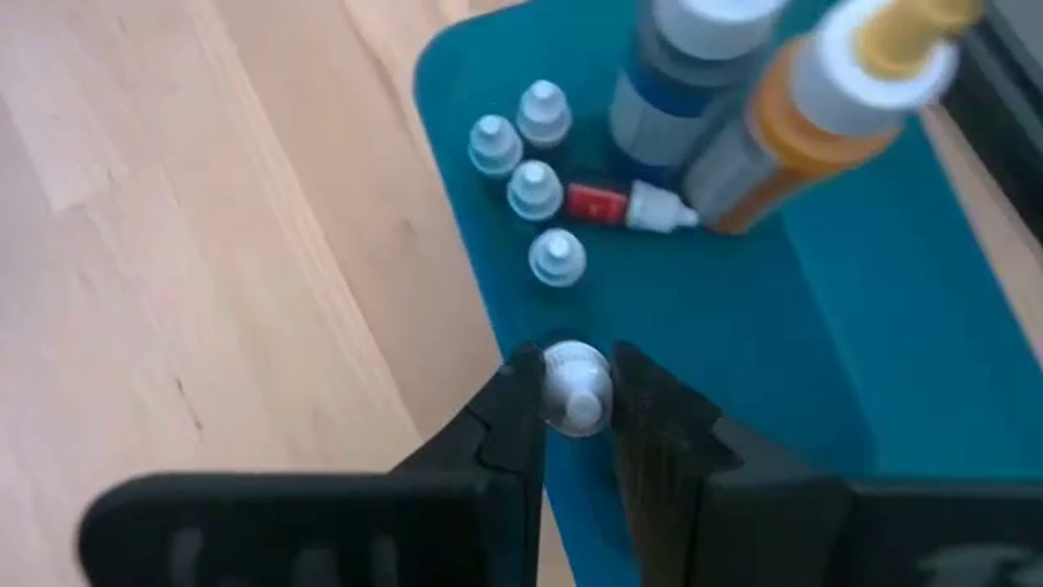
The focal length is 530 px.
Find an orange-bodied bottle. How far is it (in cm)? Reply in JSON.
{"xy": [856, 74], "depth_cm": 11.0}
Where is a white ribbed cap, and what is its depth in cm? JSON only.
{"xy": [714, 30], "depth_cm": 11.9}
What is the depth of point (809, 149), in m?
0.125
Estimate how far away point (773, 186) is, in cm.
14.7
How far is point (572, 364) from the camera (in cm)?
10.3
